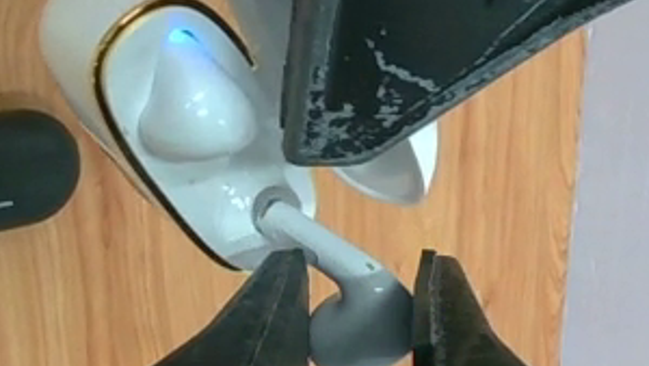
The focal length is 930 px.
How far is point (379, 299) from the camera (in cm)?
12.4
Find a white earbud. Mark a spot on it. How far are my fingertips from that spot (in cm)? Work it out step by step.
Where the fingertips would meet: at (347, 276), depth ~ 14.9 cm
White earbud: at (200, 124), depth ~ 12.5 cm
Forward = object depth - fingertip depth = 12.5 - 14.9 = -2.4 cm
Right of the fingertips ~ -1.9 cm
Down from the fingertips ~ -2.3 cm
Straight-line distance = sqrt(forward**2 + right**2 + down**2) = sqrt((-2.4)**2 + (-1.9)**2 + (-2.3)**2) = 3.8 cm
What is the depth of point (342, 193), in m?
0.448
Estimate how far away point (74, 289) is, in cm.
35.1
